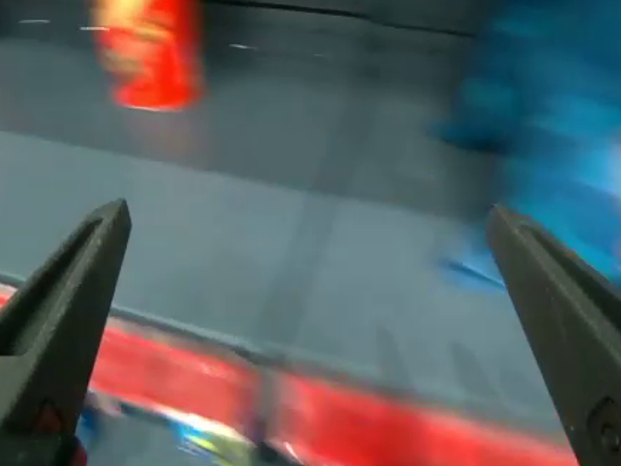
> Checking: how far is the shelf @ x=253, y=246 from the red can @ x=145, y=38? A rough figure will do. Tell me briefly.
They're about 8 inches apart.
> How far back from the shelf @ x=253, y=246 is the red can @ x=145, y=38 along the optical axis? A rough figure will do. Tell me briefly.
Estimated 3 inches.
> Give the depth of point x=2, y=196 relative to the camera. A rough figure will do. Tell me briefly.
Close to 12 inches.
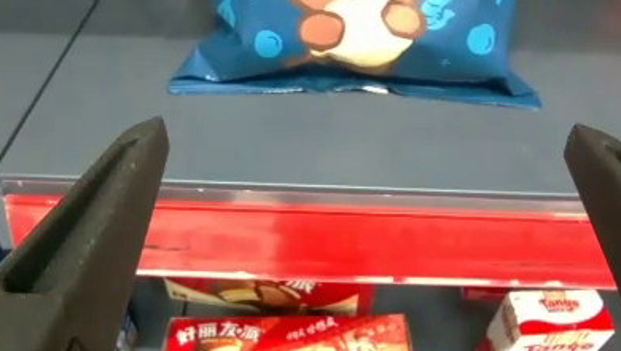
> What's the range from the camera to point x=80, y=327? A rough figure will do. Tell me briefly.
Approximately 3 inches.
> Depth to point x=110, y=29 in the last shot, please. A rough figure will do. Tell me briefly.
Its depth is about 13 inches.
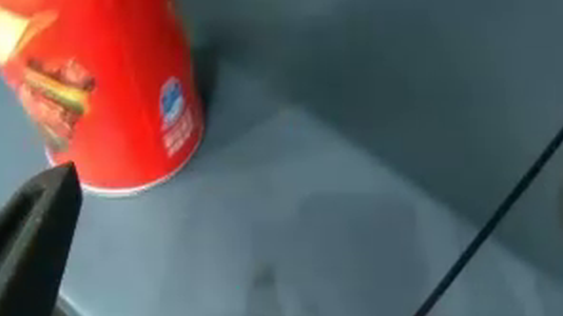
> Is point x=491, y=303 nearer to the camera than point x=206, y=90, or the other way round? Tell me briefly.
Point x=491, y=303 is in front.
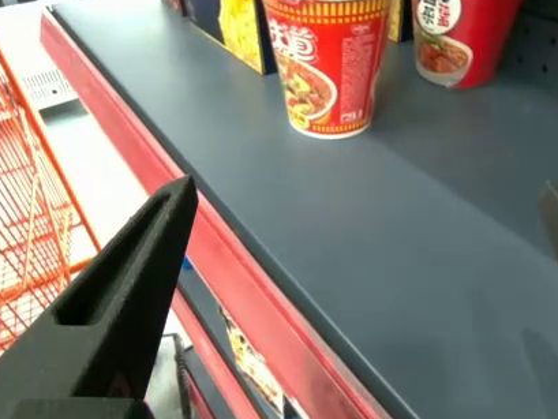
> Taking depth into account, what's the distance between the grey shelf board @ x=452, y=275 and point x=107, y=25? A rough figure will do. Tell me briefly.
My estimate is 19 inches.
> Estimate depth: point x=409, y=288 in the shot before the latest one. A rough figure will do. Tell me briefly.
It's about 9 inches away.
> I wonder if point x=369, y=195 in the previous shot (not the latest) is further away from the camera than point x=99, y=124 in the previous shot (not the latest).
Yes
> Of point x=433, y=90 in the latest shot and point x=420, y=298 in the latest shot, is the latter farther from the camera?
No
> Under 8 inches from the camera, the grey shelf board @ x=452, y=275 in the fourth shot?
No
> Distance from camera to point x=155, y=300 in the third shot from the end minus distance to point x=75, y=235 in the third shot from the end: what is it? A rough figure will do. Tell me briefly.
About 22 inches further away.
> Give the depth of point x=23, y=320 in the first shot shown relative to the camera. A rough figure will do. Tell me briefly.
3 inches, roughly.
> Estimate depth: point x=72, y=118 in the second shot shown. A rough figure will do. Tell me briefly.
Roughly 11 inches from the viewpoint.
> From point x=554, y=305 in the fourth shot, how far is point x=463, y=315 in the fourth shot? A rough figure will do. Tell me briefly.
Around 2 inches.
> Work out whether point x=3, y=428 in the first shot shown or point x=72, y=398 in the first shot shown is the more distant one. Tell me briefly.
It would be point x=72, y=398 in the first shot shown.
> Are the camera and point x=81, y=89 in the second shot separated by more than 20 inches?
No
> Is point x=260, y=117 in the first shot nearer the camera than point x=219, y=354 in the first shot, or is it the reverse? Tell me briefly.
point x=219, y=354 in the first shot
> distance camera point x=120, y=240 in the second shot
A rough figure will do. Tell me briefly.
Roughly 4 inches from the viewpoint.
